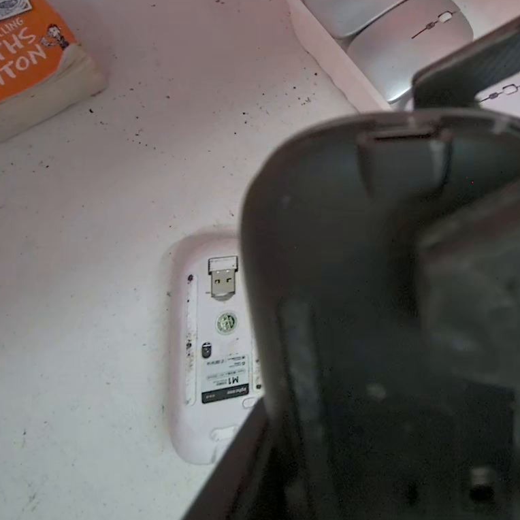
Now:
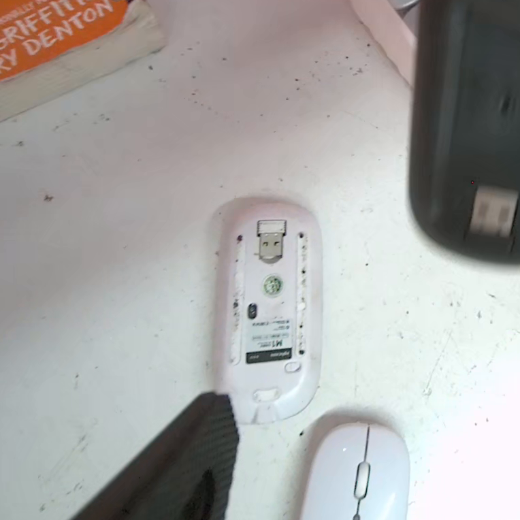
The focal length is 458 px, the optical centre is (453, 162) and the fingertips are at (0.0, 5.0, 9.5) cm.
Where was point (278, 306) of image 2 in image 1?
[233, 343]
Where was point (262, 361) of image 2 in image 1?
[218, 399]
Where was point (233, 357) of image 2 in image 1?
[188, 398]
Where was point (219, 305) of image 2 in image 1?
[172, 346]
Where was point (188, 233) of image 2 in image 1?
[138, 275]
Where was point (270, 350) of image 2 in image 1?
[226, 387]
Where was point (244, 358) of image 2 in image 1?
[200, 398]
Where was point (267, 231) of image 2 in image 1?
[219, 268]
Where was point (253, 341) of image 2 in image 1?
[208, 380]
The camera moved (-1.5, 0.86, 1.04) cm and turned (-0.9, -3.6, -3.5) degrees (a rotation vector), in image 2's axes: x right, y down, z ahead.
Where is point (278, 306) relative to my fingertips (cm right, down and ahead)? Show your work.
Same point in image 1: (233, 343)
Lens distortion: small
With the camera's turn undone = (233, 343) rotated by (0.9, 3.6, 3.5) degrees = (259, 317)
Parallax in x = 259 - 278 = -19 px
Pixels from centre = 259 - 453 = -194 px
Depth = (focal length * move right - pixels from centre * move ahead) / parallax = (458 * (-1.5) - (-194) * 1.04) / (-19) = (-687 - (-201.76)) / (-19) = -485.24 / (-19) = 25.5 cm
Right of the camera ~ -9.8 cm
Down from the camera ~ 7.5 cm
From the fingertips = (right, down, depth) - fingertips = (-9.8, 7.5, 25.5) - (0.0, 5.0, 9.5) = (-9.8, 2.5, 16.0) cm
Between the fingers? no
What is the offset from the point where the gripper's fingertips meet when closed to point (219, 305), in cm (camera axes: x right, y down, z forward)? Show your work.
Same point in image 1: (172, 346)
Lens distortion: small
With the camera's turn undone = (172, 346) rotated by (0.9, 3.6, 3.5) degrees = (202, 315)
Parallax in x = 202 - 219 = -17 px
Pixels from centre = 202 - 453 = -251 px
Depth = (focal length * move right - pixels from centre * move ahead) / parallax = (458 * (-1.5) - (-251) * 1.04) / (-17) = (-687 - (-261.04)) / (-17) = -425.96 / (-17) = 25.1 cm
Right of the camera ~ -12.9 cm
Down from the camera ~ 7.3 cm
From the fingertips = (right, down, depth) - fingertips = (-12.9, 7.3, 25.1) - (0.0, 5.0, 9.5) = (-12.9, 2.3, 15.6) cm
Between the fingers? no
